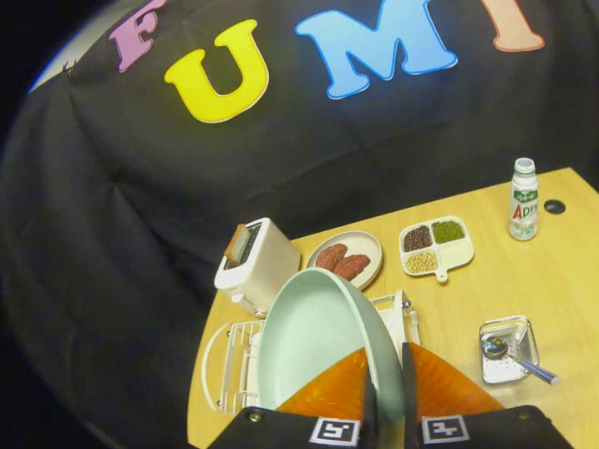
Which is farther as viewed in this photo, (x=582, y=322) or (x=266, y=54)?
(x=266, y=54)

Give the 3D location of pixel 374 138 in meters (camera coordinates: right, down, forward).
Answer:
(0.181, -0.258, 0.663)

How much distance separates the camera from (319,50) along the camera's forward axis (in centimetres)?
52.6

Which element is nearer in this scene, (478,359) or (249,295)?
(478,359)

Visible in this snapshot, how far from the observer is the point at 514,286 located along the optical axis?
0.369 metres

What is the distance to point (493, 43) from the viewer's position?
1.339ft

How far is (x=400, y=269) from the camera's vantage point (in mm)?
553

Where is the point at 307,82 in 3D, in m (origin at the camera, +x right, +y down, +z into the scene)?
(-0.011, -0.392, 0.586)

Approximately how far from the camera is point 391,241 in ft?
2.082

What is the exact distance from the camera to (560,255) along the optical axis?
0.345 m

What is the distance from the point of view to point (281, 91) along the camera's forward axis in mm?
608

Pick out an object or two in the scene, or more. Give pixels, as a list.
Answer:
- blue-handled metal spoon [516, 358]
- white wire dish rack [232, 358]
- round pale green plate [316, 333]

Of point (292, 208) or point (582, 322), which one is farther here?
point (292, 208)

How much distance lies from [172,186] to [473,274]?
872 millimetres

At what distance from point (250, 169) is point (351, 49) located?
443 millimetres

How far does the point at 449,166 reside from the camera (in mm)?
673

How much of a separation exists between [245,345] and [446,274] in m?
0.487

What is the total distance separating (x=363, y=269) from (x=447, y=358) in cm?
29.5
